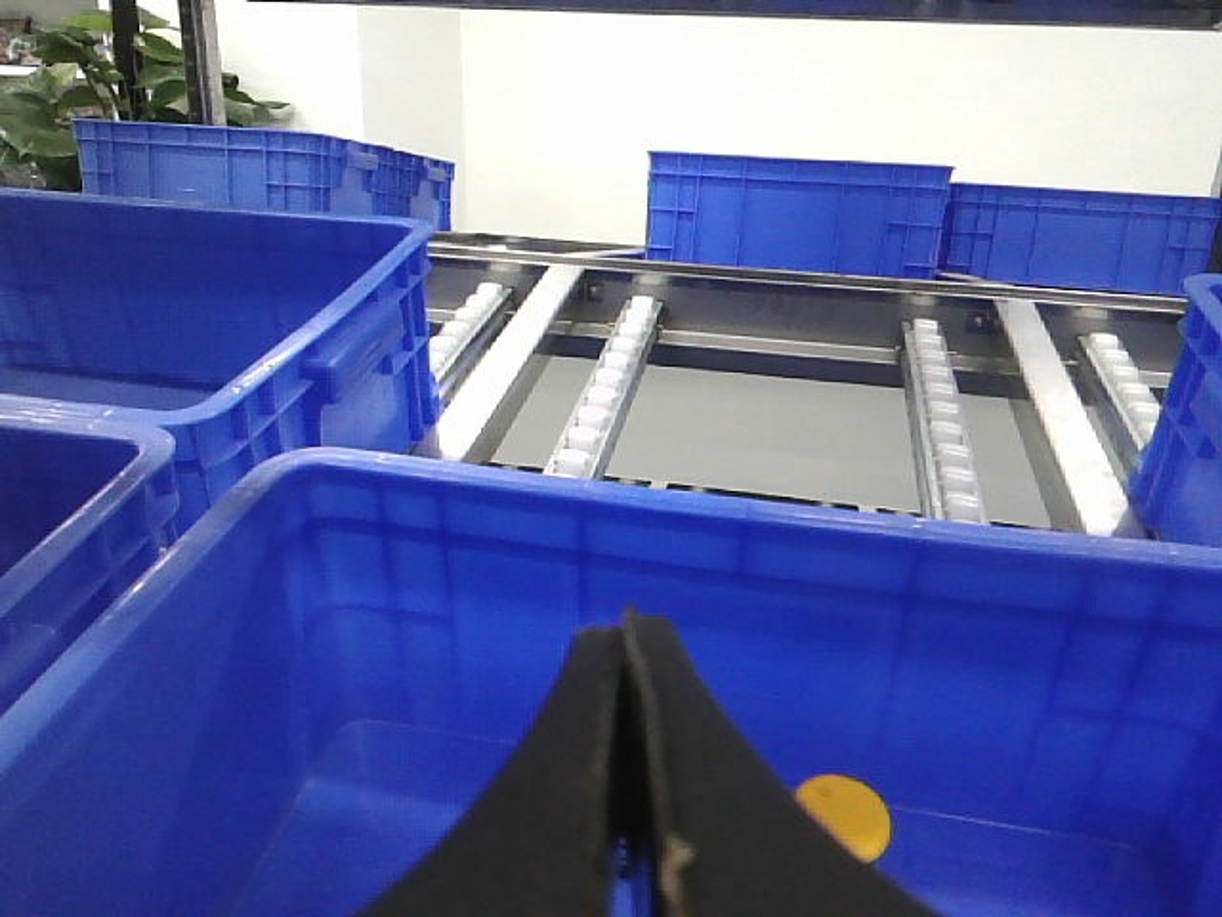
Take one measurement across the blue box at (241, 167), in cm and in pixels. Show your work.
True size ≈ 73.2 cm
Opposite edges: (80, 151), (448, 188)
Apparent size = √((448 - 80)² + (188 - 151)²) = 370 px
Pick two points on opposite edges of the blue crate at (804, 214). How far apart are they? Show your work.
True size ≈ 42.4 cm
Opposite edges: (650, 207), (942, 222)
Apparent size = √((942 - 650)² + (222 - 207)²) = 292 px
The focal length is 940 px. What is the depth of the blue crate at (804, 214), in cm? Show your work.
Distance from the camera = focal length · true size / apparent size = 940 · 42.4 / 292 = 136.5 cm
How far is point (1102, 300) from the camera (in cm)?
100.8
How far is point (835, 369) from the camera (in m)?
1.019
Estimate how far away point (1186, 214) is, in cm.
158.7
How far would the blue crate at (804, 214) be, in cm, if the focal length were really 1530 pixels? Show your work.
Distance from the camera = focal length · true size / apparent size = 1530 · 42.4 / 292 = 222.2 cm
